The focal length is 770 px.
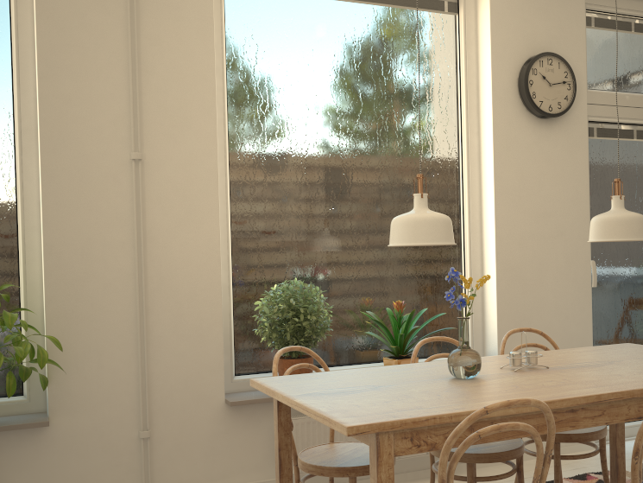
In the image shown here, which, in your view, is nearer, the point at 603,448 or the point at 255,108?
the point at 603,448

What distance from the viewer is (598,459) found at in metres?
4.23

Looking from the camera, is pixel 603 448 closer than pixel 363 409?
No

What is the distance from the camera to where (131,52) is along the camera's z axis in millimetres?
3509

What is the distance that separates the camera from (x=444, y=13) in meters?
4.34

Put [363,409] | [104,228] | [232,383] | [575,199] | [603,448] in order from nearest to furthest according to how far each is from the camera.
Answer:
[363,409], [603,448], [104,228], [232,383], [575,199]

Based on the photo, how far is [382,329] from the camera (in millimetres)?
3886

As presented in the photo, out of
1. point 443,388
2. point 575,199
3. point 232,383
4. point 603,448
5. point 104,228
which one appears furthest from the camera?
point 575,199

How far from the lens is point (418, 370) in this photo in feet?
9.34

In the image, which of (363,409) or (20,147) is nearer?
(363,409)

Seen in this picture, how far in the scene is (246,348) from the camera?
3.87m

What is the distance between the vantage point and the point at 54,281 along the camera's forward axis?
339 centimetres

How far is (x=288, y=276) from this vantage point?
13.0 ft

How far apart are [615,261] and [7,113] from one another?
3.51 metres

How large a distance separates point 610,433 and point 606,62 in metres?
2.42

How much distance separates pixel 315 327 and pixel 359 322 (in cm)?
53

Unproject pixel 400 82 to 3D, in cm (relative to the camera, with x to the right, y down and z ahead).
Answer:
(43, -87, 422)

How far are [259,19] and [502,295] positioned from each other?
197 cm

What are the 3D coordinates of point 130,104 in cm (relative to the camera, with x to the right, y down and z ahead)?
(-85, -61, 350)

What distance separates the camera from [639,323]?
4748 millimetres

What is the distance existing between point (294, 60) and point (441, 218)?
1.83 metres

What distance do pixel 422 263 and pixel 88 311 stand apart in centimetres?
180

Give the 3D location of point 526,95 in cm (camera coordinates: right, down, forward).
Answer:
(115, -82, 425)
